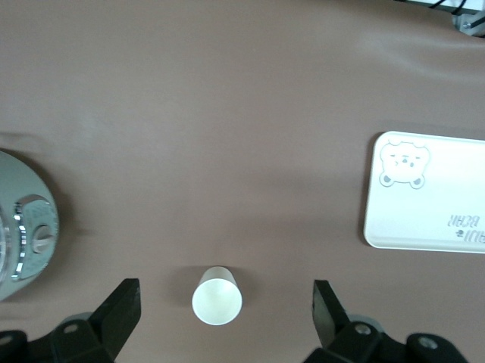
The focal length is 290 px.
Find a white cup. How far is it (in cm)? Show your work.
Position in the image: (217, 298)
Endpoints: (197, 286), (241, 308)
Span in the image = sqrt((241 - 197)^2 + (308 - 286)^2) = 49 px
Actual span ≈ 7.6 cm
Distance = focal length * actual span / span in the image = 290 * 7.6 / 49 = 45.0 cm
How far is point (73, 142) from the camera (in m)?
0.495
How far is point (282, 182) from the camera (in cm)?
53.9
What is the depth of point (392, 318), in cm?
58.5
